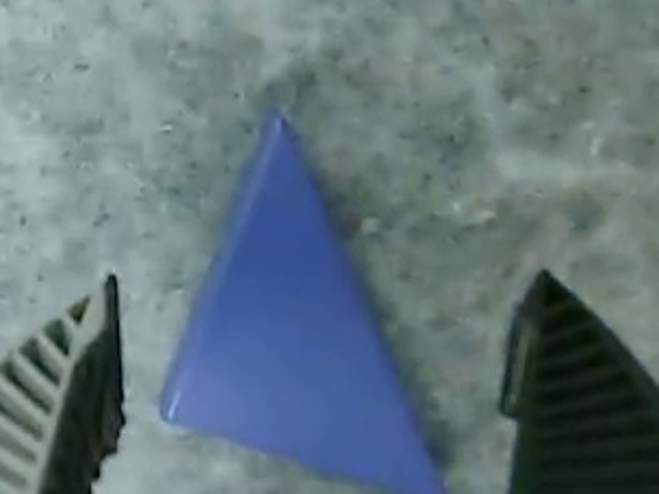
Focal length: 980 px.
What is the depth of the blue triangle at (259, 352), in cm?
14.6
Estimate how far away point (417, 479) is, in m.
0.15
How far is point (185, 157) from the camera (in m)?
0.15
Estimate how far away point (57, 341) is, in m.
0.11
